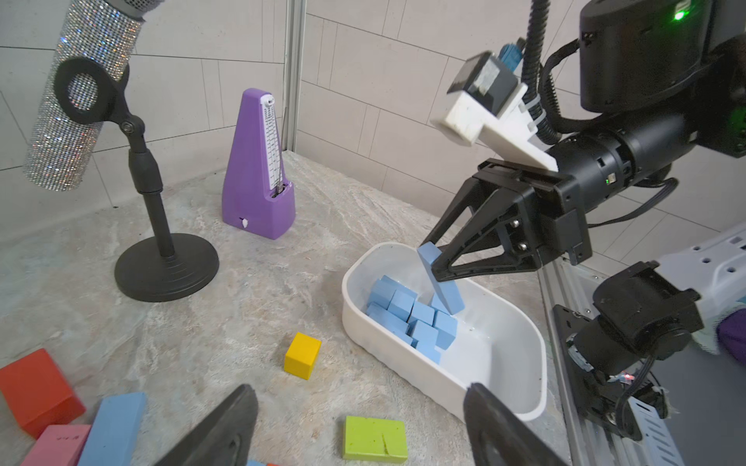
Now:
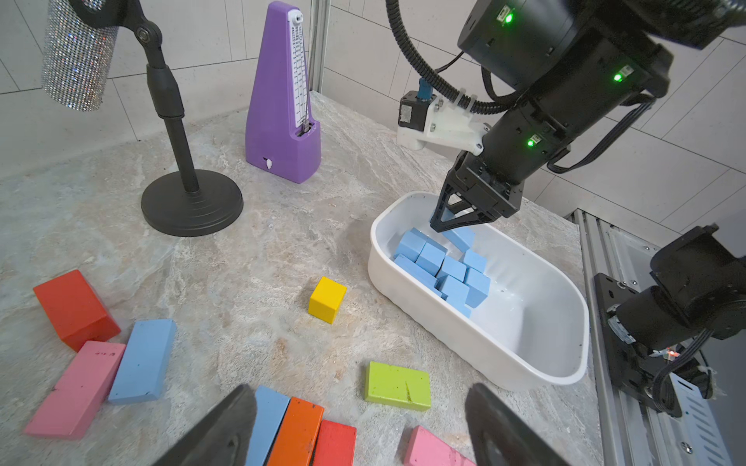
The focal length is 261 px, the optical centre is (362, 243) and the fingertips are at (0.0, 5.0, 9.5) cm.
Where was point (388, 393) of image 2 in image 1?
[365, 448]
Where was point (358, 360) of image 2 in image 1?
[334, 415]
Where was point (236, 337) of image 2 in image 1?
[209, 404]
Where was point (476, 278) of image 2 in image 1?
[444, 321]
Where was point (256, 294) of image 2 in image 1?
[231, 356]
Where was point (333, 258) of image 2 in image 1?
[308, 312]
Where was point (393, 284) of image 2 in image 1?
[365, 333]
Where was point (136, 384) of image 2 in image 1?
out of view
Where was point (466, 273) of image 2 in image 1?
[435, 317]
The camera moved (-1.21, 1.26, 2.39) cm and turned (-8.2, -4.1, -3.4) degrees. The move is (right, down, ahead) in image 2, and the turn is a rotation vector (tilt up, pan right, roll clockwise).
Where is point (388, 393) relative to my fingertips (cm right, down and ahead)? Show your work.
Match in image 1: (365, 448)
Lens distortion: small
With the camera's turn undone = (365, 448) rotated by (8.2, 4.1, 3.4) degrees = (373, 394)
Parallax in x = 373 - 388 = -15 px
Pixels from centre = 373 - 362 = 11 px
Depth = (focal length · move right - pixels from centre · move ahead) / parallax = (261 · (-1.21) - 11 · 2.39) / (-15) = (-315.81 - 26.29) / (-15) = -342.1 / (-15) = 22.8 cm
Right of the camera ≈ 2.3 cm
Down from the camera ≈ 12.3 cm
From the fingertips = (right, down, depth) - fingertips = (2.3, 12.3, 22.8) - (0.0, 5.0, 9.5) = (2.3, 7.3, 13.3) cm
Would the fingertips close on that exact spot? no
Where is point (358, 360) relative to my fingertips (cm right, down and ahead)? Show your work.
Match in image 1: (334, 415)
Lens distortion: small, but non-square pixels can throw off triangulation
Depth ≈ 25.8 cm
Right of the camera ≈ -0.4 cm
Down from the camera ≈ 10.8 cm
From the fingertips = (right, down, depth) - fingertips = (-0.4, 10.8, 25.8) - (0.0, 5.0, 9.5) = (-0.4, 5.8, 16.3) cm
Would the fingertips close on that exact spot? no
